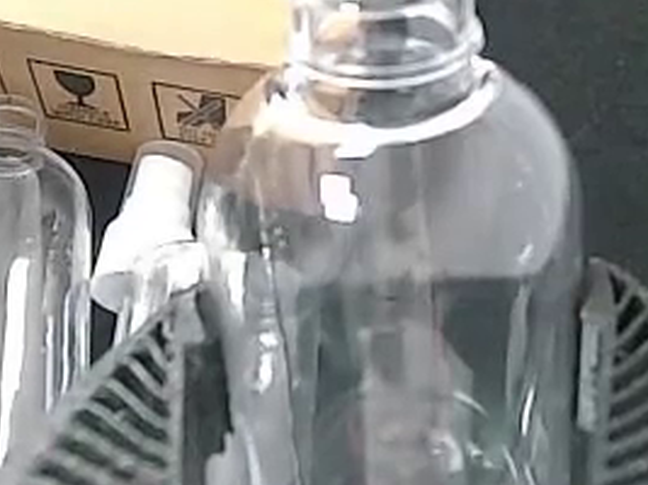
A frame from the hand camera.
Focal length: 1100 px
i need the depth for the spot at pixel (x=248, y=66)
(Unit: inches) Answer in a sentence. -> Seen from the camera, the spot at pixel (x=248, y=66) lies at a depth of 10.3in.
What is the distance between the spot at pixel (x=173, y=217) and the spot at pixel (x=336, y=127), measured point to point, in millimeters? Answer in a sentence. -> The segment joining the spot at pixel (x=173, y=217) and the spot at pixel (x=336, y=127) has a length of 170mm.
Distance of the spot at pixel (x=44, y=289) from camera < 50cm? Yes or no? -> Yes
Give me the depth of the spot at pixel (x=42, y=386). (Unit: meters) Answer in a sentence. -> The distance from the camera to the spot at pixel (x=42, y=386) is 0.252m.
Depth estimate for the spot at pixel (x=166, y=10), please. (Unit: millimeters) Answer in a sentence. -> Seen from the camera, the spot at pixel (x=166, y=10) lies at a depth of 333mm.
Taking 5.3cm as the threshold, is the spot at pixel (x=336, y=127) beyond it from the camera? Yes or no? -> Yes
